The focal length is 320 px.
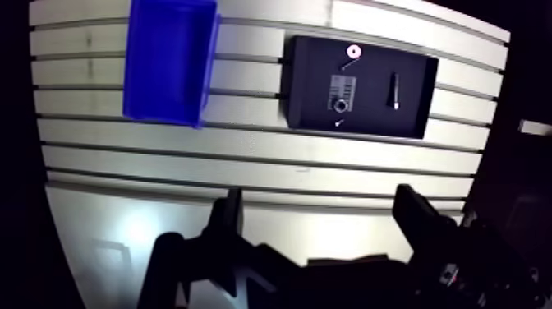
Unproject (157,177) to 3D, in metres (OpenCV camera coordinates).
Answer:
(-0.172, 0.031, 0.489)

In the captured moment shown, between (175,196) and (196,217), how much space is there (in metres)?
0.048

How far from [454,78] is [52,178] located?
71.5cm

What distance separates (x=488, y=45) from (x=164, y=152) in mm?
557

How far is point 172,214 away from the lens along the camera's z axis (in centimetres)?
50.1

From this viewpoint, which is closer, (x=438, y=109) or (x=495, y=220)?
(x=438, y=109)

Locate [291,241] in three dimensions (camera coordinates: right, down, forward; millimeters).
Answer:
(47, 144, 529)

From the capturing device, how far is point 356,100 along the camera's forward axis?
43.3cm

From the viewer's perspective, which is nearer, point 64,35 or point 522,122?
point 64,35

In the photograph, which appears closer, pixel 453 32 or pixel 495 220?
pixel 453 32

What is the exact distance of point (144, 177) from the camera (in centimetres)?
49.0

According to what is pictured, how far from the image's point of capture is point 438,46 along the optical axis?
0.403m

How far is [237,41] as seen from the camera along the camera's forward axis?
405mm

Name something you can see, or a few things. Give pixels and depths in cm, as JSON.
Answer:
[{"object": "blue bin", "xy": [168, 58], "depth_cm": 40.7}, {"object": "dark bolt", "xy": [394, 89], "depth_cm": 41.9}, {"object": "tiny screw", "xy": [339, 123], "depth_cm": 44.6}, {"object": "nut", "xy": [341, 106], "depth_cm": 43.2}, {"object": "small washer", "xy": [354, 51], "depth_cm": 40.3}, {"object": "black tray", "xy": [309, 81], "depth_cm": 42.2}]

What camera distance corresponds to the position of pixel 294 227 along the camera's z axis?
0.517 metres

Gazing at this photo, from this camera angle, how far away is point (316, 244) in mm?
534

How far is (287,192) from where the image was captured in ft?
1.650

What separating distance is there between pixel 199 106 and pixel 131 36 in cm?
12.0
